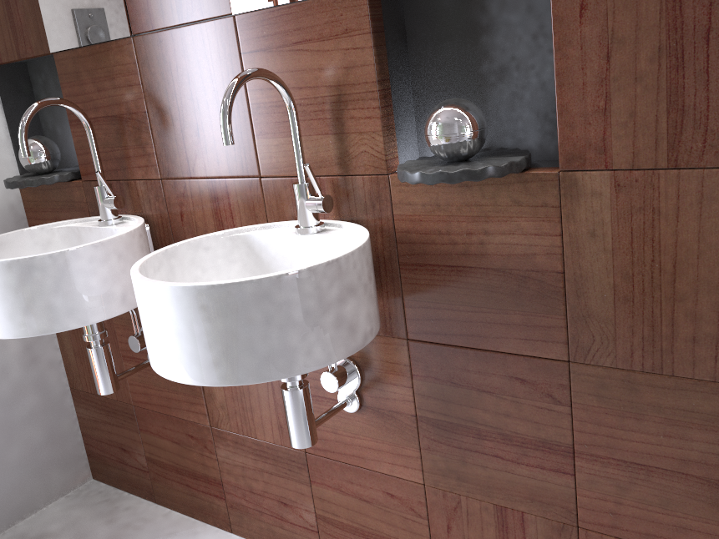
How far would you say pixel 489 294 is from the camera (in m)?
1.28

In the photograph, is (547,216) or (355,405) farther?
(355,405)

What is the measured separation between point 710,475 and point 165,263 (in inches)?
38.7

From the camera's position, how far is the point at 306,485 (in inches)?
67.6

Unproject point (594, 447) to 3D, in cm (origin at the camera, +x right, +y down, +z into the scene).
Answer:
(39, 30, 125)

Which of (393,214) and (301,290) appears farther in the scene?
(393,214)

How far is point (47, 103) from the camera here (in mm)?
1626

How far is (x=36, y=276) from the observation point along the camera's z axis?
1.48 meters

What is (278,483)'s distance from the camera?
178 cm

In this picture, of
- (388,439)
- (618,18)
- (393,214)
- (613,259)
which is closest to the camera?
(618,18)

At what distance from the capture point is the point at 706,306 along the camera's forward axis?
1073mm

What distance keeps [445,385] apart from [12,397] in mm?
1359

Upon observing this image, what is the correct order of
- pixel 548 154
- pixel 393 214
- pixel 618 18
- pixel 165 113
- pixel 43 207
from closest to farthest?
pixel 618 18 → pixel 548 154 → pixel 393 214 → pixel 165 113 → pixel 43 207

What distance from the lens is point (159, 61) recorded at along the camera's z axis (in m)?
1.59

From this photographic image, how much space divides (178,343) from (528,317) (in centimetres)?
57

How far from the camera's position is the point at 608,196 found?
1109mm

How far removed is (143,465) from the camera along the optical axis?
6.97 ft

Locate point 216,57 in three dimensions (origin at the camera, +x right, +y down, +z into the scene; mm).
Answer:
(-288, -428, 1488)

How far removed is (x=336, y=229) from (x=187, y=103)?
46cm

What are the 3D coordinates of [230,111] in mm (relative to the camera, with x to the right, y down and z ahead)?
(-213, -260, 1216)

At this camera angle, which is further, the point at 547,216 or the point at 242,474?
the point at 242,474

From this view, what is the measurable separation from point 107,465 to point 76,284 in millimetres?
949

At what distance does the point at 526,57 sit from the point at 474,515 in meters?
0.86
